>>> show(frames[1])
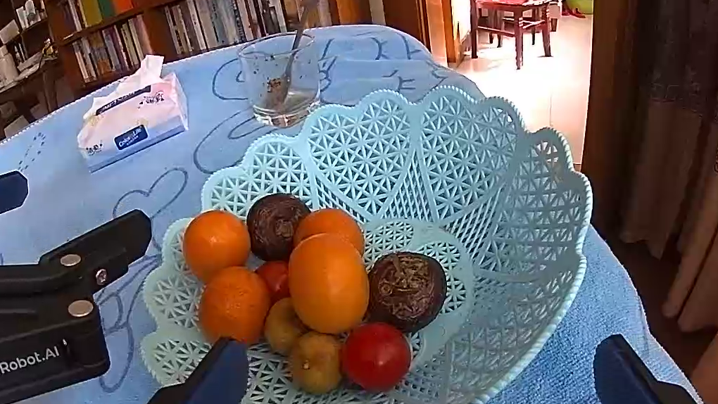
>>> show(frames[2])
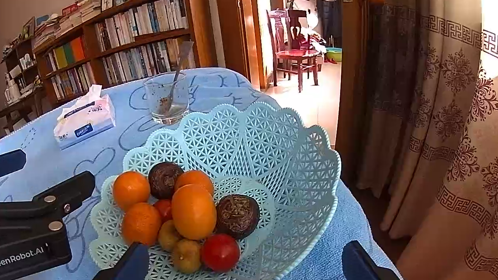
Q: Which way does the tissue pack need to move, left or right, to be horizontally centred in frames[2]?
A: right
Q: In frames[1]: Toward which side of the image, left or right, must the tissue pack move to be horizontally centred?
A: right
